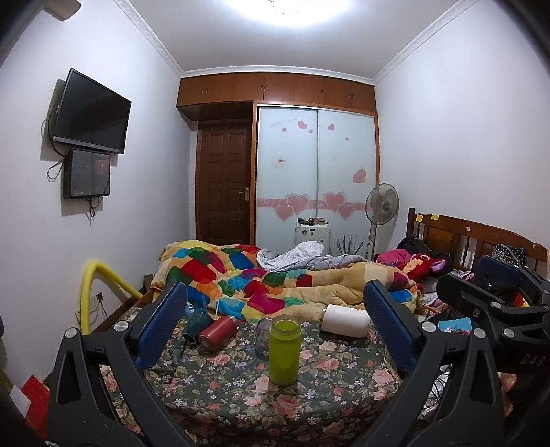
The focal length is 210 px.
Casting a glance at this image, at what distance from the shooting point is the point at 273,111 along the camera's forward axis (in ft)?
7.47

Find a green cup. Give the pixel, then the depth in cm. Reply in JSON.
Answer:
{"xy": [284, 349], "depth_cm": 33.9}

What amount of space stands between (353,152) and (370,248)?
3.782 ft

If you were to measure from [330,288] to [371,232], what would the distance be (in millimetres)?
1443

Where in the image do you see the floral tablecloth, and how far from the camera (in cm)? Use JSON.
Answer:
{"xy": [241, 395], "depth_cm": 33.0}

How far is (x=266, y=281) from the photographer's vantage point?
1.06 m

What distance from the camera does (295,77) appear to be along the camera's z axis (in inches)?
85.17

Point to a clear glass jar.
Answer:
[263,337]

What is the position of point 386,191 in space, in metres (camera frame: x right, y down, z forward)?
(1.102, -0.298, 1.894)

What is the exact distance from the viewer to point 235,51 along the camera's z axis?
1.73 meters

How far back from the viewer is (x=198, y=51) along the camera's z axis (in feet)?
5.38

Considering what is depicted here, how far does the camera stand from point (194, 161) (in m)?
2.90

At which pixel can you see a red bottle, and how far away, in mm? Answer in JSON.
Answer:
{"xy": [217, 332], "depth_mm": 483}

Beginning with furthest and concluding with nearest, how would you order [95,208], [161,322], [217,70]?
[217,70]
[95,208]
[161,322]

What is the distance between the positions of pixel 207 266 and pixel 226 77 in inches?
91.88

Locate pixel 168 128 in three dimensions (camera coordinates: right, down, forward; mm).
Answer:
(-1264, -1099, 2081)

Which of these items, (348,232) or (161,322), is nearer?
(161,322)

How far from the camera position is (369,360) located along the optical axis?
0.41 metres

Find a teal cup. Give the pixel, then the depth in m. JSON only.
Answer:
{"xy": [198, 325], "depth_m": 0.494}

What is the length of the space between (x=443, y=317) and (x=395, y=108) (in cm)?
209.0

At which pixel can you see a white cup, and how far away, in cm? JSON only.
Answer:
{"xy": [345, 320], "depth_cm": 50.7}

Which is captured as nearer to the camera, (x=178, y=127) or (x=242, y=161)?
(x=178, y=127)

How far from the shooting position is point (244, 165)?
9.607 feet
